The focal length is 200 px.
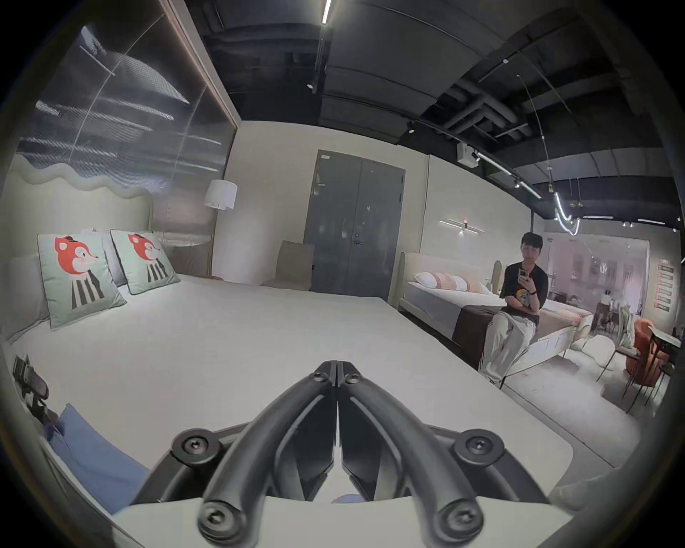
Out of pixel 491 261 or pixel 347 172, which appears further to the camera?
pixel 491 261

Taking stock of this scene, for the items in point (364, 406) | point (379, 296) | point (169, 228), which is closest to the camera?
point (364, 406)

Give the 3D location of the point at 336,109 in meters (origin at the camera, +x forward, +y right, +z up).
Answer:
(2.193, -0.082, 2.287)

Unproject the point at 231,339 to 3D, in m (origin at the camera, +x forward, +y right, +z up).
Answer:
(0.568, -0.355, -0.206)

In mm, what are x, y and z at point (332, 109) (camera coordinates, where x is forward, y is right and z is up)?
(2215, -142, 2303)

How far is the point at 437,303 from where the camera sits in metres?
2.112

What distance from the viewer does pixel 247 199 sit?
2.616 m

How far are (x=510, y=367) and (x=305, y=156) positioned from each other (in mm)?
3407

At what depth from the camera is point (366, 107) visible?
208.3 centimetres

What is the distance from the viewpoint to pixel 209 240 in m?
2.422

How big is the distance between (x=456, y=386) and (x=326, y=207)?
2.784 meters

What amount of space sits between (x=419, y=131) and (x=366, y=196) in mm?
1748

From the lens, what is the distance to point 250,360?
0.486m

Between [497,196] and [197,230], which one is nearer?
[197,230]

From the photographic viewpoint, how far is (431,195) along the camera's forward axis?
3.091m

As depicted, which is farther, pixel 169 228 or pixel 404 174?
pixel 404 174

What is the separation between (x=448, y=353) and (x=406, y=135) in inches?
141.91

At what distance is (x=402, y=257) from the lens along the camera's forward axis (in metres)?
3.053

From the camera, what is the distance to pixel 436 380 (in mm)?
504

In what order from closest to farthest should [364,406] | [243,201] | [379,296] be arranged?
[364,406] → [243,201] → [379,296]

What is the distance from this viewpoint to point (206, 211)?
7.288 ft

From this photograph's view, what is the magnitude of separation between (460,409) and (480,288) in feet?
10.444

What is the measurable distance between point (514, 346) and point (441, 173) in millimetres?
3143
